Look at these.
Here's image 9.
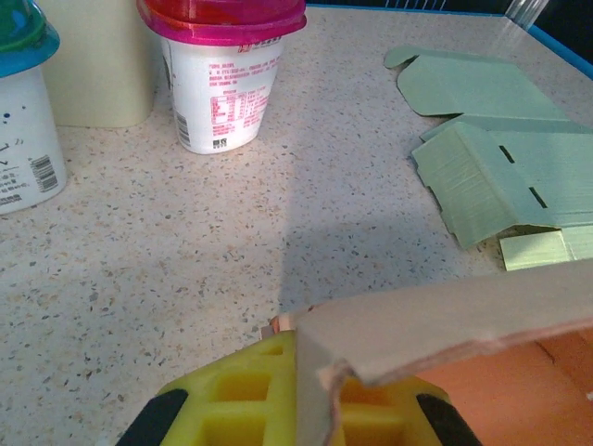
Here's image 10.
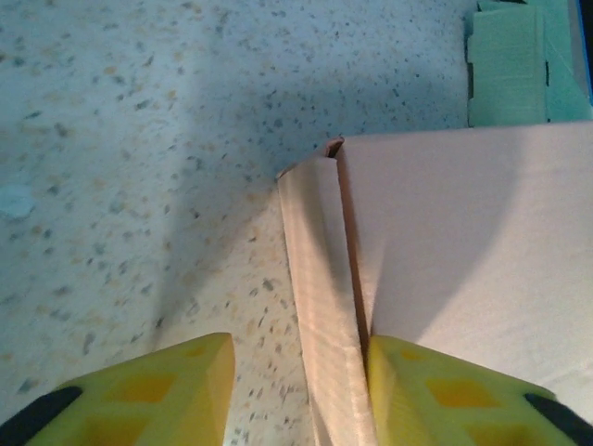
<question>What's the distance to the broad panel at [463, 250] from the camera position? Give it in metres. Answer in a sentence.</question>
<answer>The scene depth at the broad panel at [463, 250] is 0.125 m.</answer>
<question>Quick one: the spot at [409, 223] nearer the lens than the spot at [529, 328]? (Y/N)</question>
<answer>Y.</answer>
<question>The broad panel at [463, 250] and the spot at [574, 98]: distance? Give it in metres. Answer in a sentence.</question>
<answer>The Euclidean distance from the broad panel at [463, 250] to the spot at [574, 98] measures 0.294 m.</answer>
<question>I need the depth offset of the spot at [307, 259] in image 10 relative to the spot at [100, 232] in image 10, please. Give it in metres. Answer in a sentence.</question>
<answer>Relative to the camera, the spot at [307, 259] in image 10 is deeper than the spot at [100, 232] in image 10 by 0.020 m.</answer>
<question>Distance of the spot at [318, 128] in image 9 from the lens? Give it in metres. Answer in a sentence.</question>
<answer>The distance between the camera and the spot at [318, 128] in image 9 comes out to 0.312 m.</answer>
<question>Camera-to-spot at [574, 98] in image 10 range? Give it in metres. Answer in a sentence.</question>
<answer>The camera sees the spot at [574, 98] in image 10 at a depth of 0.317 m.</answer>
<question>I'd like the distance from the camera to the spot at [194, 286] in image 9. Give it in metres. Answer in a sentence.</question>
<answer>The camera sees the spot at [194, 286] in image 9 at a depth of 0.202 m.</answer>
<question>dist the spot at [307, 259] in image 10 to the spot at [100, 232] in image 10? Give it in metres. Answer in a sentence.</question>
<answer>The straight-line distance between the spot at [307, 259] in image 10 and the spot at [100, 232] in image 10 is 0.057 m.</answer>
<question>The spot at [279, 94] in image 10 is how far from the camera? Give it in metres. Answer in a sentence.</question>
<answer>Along the camera's viewing axis, the spot at [279, 94] in image 10 is 0.134 m out.</answer>
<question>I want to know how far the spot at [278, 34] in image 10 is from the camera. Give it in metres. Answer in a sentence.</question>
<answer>The distance between the lens and the spot at [278, 34] in image 10 is 0.137 m.</answer>
